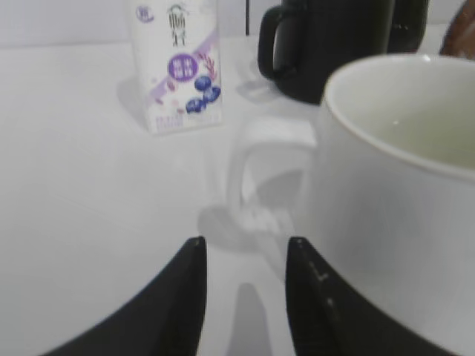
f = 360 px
how far the white cup near x=401, y=185 from gripper fingers
In inches, please. No need to be exact.

2

